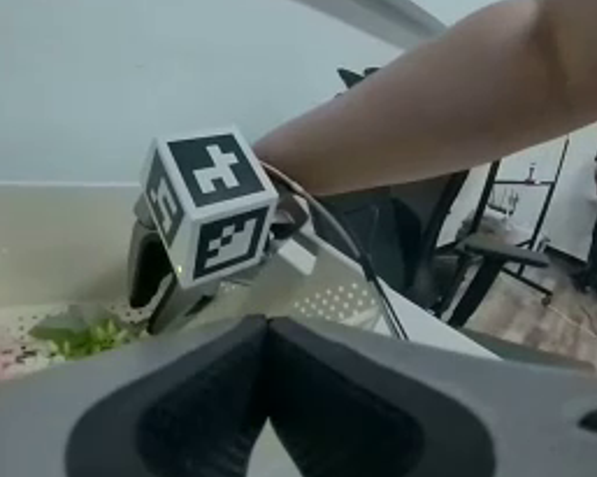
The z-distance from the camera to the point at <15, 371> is 0.25 m.
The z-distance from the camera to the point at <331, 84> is 1.23 m.
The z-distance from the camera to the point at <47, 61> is 0.63 m.
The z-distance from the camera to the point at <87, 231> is 0.33 m.
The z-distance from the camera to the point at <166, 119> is 0.90 m.
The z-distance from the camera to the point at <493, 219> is 3.02 m.
